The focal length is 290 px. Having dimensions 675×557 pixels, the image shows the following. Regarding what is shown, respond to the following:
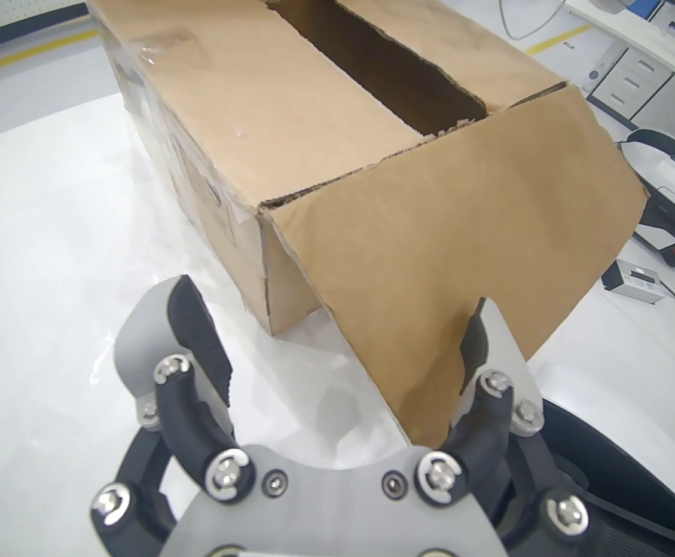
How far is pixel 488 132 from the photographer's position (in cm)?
16.9

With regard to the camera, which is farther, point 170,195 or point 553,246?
point 170,195

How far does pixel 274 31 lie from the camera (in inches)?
7.26

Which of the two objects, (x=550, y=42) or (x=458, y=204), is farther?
(x=550, y=42)

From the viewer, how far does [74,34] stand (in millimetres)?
1465

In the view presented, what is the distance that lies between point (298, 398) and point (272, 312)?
80mm

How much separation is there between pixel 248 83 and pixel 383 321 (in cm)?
14.6

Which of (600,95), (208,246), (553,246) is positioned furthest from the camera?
(600,95)

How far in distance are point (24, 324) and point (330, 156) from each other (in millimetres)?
286

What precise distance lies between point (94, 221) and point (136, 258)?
65 mm

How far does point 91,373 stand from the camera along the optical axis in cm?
21.2

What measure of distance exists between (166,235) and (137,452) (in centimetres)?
25.7

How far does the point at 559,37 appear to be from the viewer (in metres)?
2.993

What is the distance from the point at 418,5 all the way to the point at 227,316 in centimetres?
34.3

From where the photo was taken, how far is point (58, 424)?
19.2 centimetres

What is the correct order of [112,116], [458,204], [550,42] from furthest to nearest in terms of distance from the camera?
[550,42] → [112,116] → [458,204]

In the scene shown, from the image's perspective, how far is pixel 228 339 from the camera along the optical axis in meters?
0.244

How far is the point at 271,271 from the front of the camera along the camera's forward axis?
6.08 inches

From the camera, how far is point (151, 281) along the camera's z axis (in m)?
0.256

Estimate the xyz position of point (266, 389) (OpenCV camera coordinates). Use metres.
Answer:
(-0.058, 0.092, 0.231)

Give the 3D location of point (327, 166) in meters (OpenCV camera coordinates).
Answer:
(-0.005, -0.053, 0.134)

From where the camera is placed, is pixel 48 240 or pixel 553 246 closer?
pixel 553 246

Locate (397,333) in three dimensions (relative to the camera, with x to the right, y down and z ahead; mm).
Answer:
(26, 24, 122)
